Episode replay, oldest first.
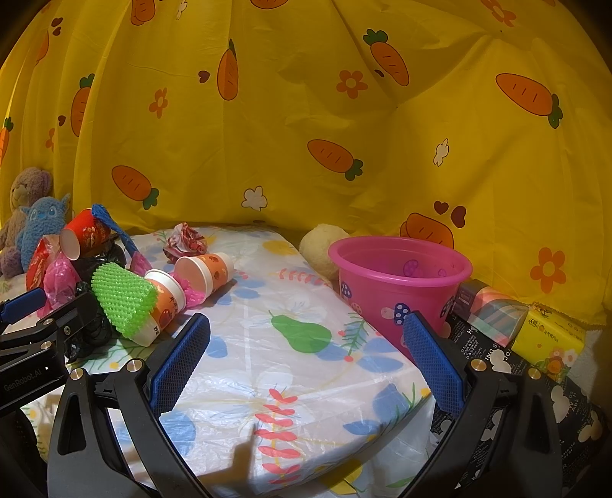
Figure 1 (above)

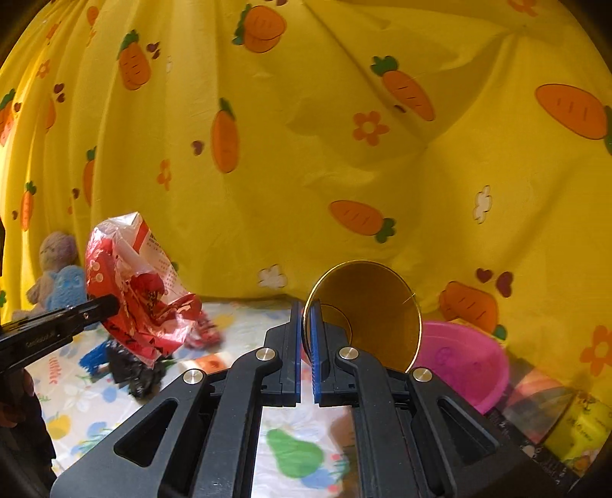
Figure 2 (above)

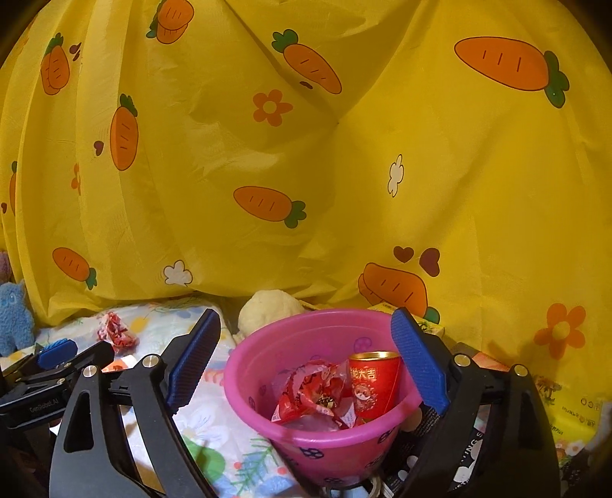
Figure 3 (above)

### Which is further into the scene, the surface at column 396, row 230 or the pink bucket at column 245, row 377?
surface at column 396, row 230

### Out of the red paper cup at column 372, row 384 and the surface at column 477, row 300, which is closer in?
red paper cup at column 372, row 384

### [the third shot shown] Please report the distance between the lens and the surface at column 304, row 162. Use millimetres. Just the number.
510

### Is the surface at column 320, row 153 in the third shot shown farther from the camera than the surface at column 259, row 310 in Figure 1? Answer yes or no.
yes

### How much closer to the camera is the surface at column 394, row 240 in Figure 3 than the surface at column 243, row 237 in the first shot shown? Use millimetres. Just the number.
157

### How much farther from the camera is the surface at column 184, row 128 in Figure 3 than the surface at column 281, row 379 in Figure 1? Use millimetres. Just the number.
234

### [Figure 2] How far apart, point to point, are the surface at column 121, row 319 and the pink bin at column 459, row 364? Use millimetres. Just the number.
460

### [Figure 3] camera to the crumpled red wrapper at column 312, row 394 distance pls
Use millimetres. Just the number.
237

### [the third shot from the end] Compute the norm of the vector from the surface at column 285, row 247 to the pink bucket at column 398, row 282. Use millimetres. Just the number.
314

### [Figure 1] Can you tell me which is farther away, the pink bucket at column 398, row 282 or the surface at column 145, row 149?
surface at column 145, row 149

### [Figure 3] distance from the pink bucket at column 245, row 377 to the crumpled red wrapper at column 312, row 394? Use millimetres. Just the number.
84

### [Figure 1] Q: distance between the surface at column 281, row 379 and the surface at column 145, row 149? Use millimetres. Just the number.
617

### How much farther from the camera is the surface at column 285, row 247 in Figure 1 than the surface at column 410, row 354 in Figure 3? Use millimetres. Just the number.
442

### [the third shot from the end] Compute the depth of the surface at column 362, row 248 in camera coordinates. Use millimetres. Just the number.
460

